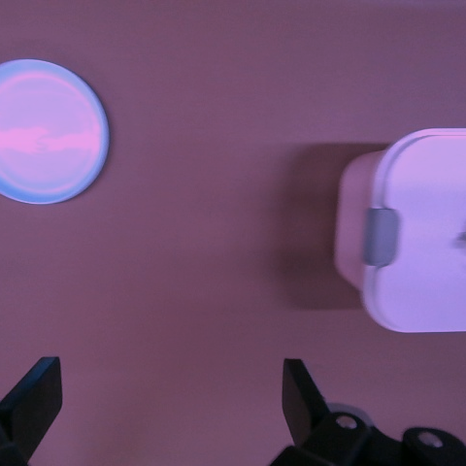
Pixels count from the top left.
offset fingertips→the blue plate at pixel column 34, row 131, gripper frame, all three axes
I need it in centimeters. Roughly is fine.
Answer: 21 cm left / 17 cm up / 35 cm forward.
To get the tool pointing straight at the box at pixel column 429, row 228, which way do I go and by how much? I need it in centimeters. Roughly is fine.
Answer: 27 cm right / 5 cm up.
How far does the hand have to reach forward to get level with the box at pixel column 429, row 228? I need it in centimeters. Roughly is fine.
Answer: 26 cm.
